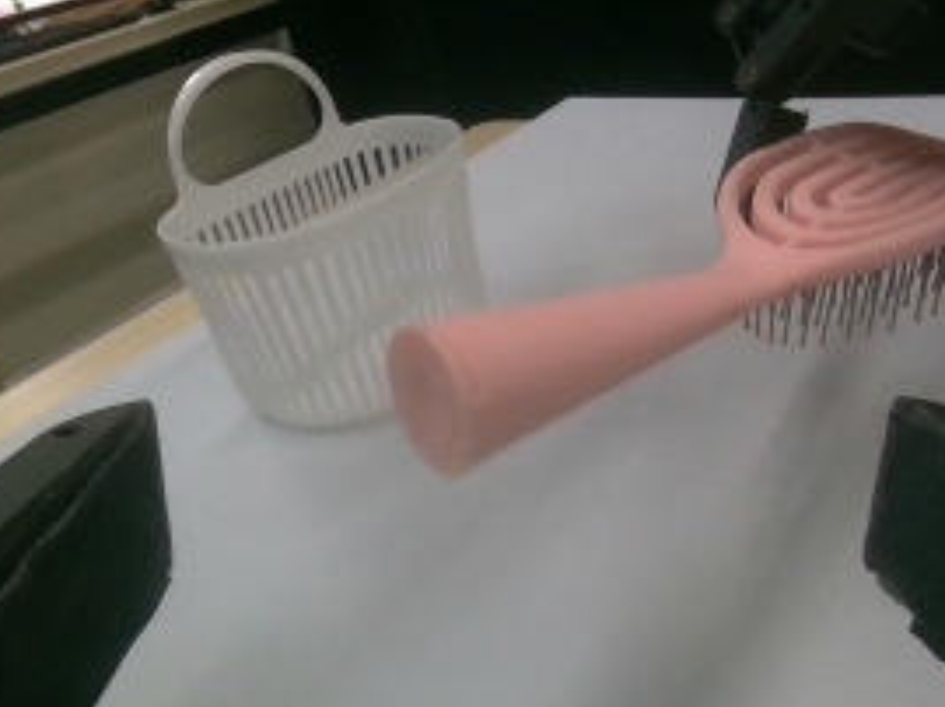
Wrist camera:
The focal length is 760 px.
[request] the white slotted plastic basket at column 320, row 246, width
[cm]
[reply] 12 centimetres.
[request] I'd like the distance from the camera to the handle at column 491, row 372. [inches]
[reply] 6 inches.
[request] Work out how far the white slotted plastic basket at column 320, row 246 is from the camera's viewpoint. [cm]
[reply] 27 centimetres.
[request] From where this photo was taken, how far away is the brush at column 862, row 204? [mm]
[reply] 199 millimetres.
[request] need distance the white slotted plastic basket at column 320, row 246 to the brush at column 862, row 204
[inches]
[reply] 7 inches.
